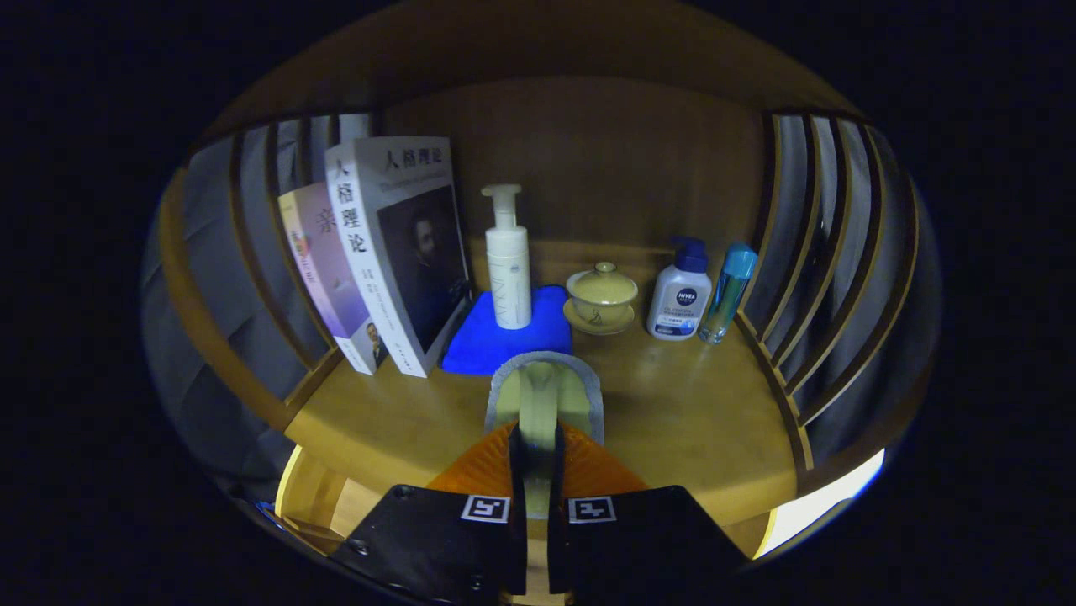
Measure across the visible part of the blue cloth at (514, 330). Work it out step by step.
Actual span ~ 12.8 cm
Edge pixels: (453, 337), (569, 325)
Span in pixels = sqrt((569 - 453)**2 + (337 - 325)**2) = 117 px
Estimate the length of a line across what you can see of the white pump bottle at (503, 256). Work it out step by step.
Actual span ~ 4.0 cm
Edge pixels: (488, 258), (528, 254)
Span in pixels = sqrt((528 - 488)**2 + (258 - 254)**2) = 40 px
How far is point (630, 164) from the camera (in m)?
0.264
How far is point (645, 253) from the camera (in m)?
0.333
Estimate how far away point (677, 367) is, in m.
0.273
